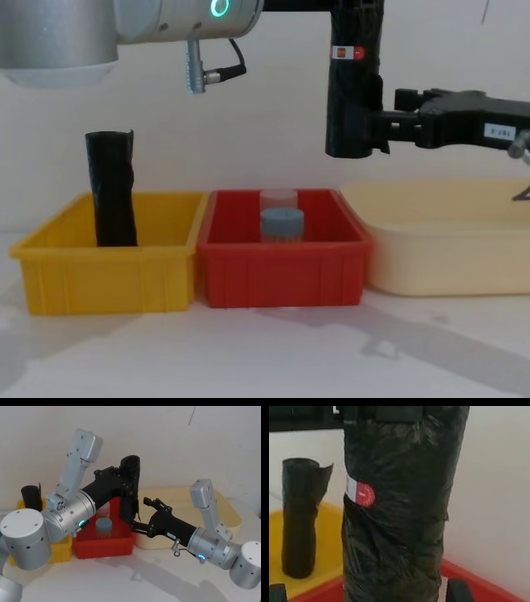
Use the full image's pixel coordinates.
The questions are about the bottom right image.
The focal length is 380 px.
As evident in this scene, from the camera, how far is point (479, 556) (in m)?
0.51

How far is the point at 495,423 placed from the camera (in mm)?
460

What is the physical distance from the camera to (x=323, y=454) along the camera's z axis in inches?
25.40

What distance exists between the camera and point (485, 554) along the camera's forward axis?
0.51m

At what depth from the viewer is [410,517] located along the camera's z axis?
0.17 metres

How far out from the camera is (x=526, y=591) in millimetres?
479

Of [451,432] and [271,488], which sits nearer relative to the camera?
[451,432]

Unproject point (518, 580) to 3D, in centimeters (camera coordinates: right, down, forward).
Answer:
(14.3, 9.3, 48.3)

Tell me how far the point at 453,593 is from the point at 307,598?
0.26 meters

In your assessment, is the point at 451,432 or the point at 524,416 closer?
the point at 451,432

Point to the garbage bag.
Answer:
(397, 546)

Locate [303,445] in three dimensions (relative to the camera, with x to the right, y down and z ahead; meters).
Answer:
(-0.171, -0.105, 0.665)

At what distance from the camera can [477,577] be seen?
48.2 cm

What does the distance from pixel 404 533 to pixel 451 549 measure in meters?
0.37

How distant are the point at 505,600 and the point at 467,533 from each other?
103 millimetres

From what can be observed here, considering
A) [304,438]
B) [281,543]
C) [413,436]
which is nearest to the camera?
[413,436]

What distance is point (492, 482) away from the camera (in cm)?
47.9
